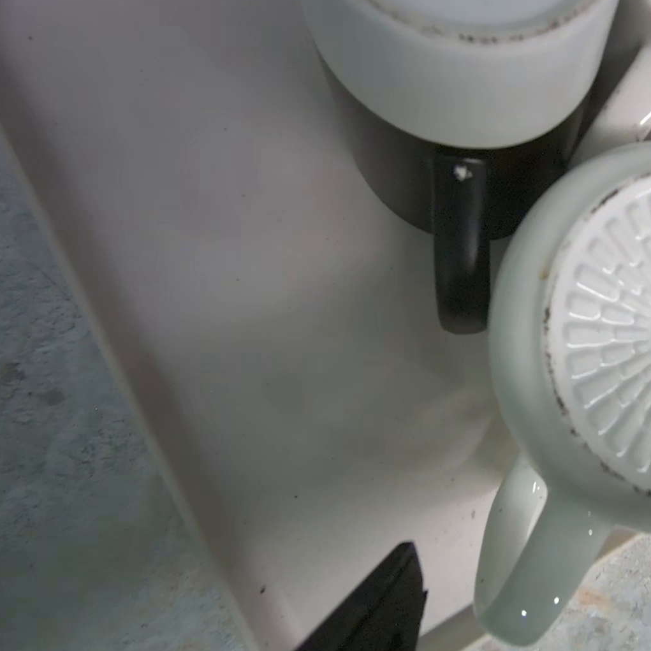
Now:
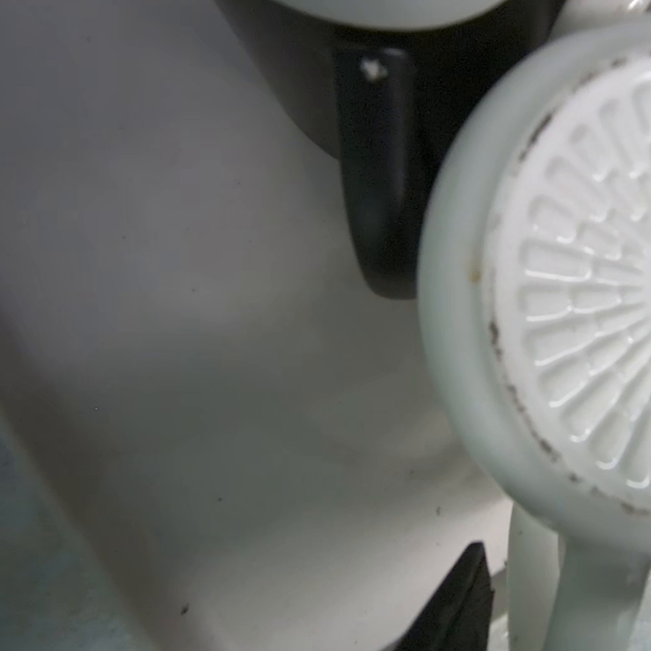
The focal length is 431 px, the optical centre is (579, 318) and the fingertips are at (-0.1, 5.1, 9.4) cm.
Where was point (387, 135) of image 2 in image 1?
[467, 216]
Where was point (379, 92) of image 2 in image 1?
[465, 188]
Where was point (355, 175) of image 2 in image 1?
[442, 242]
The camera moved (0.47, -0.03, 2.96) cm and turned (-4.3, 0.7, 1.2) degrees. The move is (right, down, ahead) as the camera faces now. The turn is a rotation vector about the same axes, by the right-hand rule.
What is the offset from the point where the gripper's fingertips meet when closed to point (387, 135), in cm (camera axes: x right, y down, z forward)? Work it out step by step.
In image 1: (467, 216)
Lens distortion: small
Without the rotation = (467, 216) rotated by (4.3, -0.7, -1.2) degrees = (456, 183)
Parallax in x = 456 - 387 = 69 px
Pixels from centre = 456 - 579 = -123 px
Depth = (focal length * move right - pixels from centre * move ahead) / parallax = (431 * 0.47 - (-123) * 2.96) / 69 = (202.57 - (-364.08)) / 69 = 566.65 / 69 = 8.2 cm
Right of the camera: about -3.7 cm
Down from the camera: about -3.3 cm
Offset = (right, down, depth) - fingertips = (-3.7, -3.3, 8.2) - (-0.1, 5.1, 9.4) = (-3.6, -8.4, -1.2) cm
Would the fingertips close on that exact spot? no
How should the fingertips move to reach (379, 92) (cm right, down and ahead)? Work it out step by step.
In image 1: (465, 188)
Lens distortion: small
Without the rotation = (465, 188) rotated by (4.3, -0.7, -1.2) degrees = (453, 154)
Parallax in x = 453 - 379 = 74 px
Pixels from centre = 453 - 579 = -126 px
Depth = (focal length * move right - pixels from centre * move ahead) / parallax = (431 * 0.47 - (-126) * 2.96) / 74 = (202.57 - (-372.96)) / 74 = 575.53 / 74 = 7.8 cm
Right of the camera: about -3.6 cm
Down from the camera: about -3.8 cm
Offset = (right, down, depth) - fingertips = (-3.6, -3.8, 7.8) - (-0.1, 5.1, 9.4) = (-3.5, -8.9, -1.6) cm
Would the fingertips close on that exact spot? no
